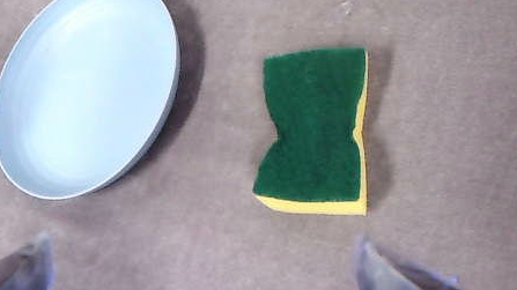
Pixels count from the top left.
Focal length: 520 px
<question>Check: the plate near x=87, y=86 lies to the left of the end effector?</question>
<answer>yes</answer>
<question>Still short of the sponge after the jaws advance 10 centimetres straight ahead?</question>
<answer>yes</answer>
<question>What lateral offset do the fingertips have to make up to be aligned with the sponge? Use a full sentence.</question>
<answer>The TCP must translate sideways to align with the sponge, by 6.8 centimetres right.</answer>
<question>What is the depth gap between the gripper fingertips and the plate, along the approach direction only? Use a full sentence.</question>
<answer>Counting only the direction the gripper points, the plate is ahead of the jaw tips by 34.2 centimetres.</answer>
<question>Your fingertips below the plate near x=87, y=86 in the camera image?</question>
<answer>Yes.</answer>
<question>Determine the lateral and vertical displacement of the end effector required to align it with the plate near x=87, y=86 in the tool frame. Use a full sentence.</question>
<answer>The alignment correction needed for the plate near x=87, y=86 in the gripper's own frame is 10.5 centimetres left and 4.2 centimetres down.</answer>
